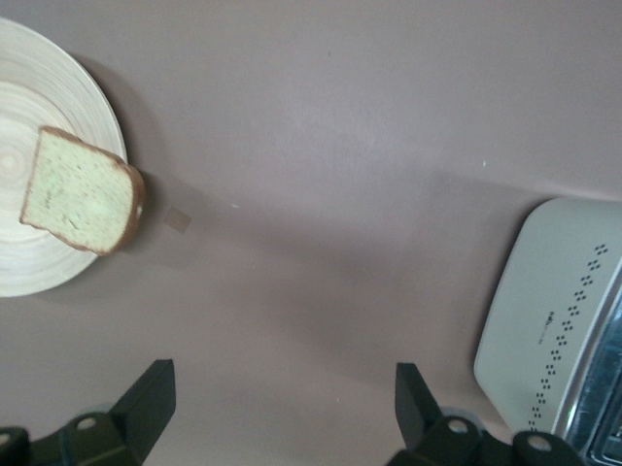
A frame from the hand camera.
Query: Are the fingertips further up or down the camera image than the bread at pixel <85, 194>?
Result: In the camera image, the fingertips appear further down.
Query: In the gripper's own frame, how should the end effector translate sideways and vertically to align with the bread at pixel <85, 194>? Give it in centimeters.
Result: Go 23.1 cm to the left and 7.5 cm up.
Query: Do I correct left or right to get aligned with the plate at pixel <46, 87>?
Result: Easy: left.
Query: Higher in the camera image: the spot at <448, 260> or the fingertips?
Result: In the camera image, the spot at <448, 260> appears higher than the fingertips.
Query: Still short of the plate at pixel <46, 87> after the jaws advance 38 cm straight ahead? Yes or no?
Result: No
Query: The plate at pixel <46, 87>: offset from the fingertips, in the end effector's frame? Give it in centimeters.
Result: In the end effector's own frame, reaching the plate at pixel <46, 87> takes a move of 28.9 cm to the left, 19.5 cm up and 28.4 cm forward.
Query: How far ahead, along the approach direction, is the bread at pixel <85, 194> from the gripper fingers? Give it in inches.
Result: 9.7 in or so.
